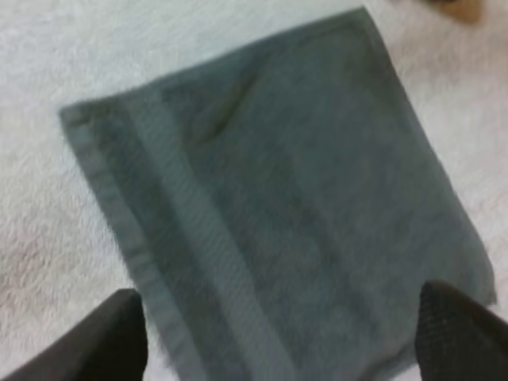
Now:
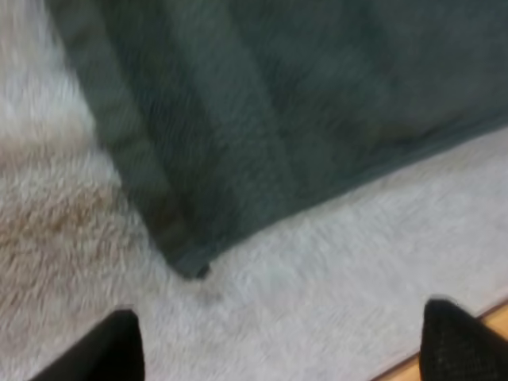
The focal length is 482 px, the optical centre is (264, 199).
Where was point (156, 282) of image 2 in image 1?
out of view
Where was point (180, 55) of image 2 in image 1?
[234, 343]
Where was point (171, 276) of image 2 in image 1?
out of view
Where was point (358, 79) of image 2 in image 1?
[348, 325]
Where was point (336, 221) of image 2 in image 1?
out of view
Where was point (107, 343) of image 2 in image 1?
on the gripper
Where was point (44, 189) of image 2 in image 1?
out of view
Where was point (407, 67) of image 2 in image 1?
[379, 308]
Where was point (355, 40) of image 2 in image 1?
[341, 301]
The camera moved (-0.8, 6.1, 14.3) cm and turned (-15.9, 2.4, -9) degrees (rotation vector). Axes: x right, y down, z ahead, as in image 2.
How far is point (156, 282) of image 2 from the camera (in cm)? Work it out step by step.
Same point in image 1: out of view, so can't triangulate
Estimated depth: about 21.8 cm
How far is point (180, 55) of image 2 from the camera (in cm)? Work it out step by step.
Same point in image 1: (234, 343)
Lens distortion: small
Corrected for the turn = (234, 343) rotated by (15.9, -2.4, 9) degrees = (204, 198)
Parallax in y = 198 - 55 = 143 px
Pixels from centre = 198 - 199 = -1 px
Depth = (focal length * move down - pixels from centre * move ahead) / parallax = (482 * 6.1 - (-1) * 14.3) / 143 = (2940.2 - (-14.3)) / 143 = 2954.5 / 143 = 20.7 cm
